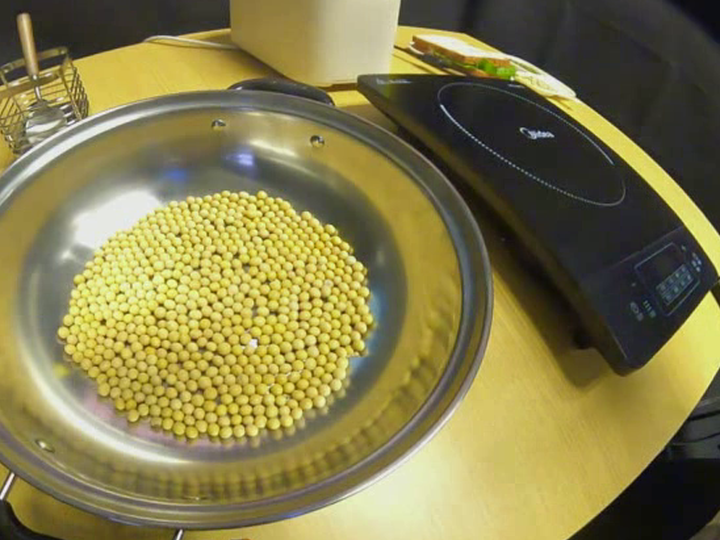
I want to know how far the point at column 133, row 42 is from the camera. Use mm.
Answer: 572
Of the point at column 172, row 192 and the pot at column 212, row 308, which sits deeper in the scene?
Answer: point at column 172, row 192
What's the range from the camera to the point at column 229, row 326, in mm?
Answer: 215
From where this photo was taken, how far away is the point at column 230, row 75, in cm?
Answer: 45.5
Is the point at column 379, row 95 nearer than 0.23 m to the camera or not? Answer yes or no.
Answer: no
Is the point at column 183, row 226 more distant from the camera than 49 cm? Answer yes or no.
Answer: no
